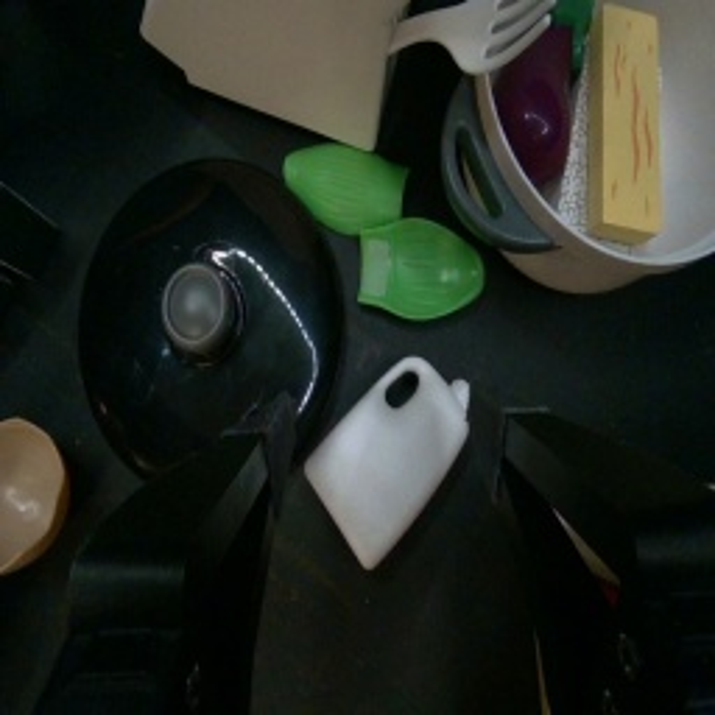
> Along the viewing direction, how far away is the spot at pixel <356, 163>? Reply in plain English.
Along the camera's viewing axis, the spot at pixel <356, 163> is 26.7cm out.
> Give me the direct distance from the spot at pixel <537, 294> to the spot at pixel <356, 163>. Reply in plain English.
Measured point to point, the spot at pixel <537, 294> and the spot at pixel <356, 163> are 12.7cm apart.
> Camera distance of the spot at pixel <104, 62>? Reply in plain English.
From where the picture was taken, the spot at pixel <104, 62> is about 28.0cm away.
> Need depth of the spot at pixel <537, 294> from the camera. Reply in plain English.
The spot at pixel <537, 294> sits 27.1cm from the camera.
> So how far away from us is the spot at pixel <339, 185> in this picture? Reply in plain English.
The distance between the lens and the spot at pixel <339, 185> is 26.4cm.
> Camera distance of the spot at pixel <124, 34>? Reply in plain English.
Along the camera's viewing axis, the spot at pixel <124, 34> is 28.3cm out.
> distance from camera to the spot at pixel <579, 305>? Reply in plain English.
Relative to the camera, the spot at pixel <579, 305> sits at a depth of 27.1cm.
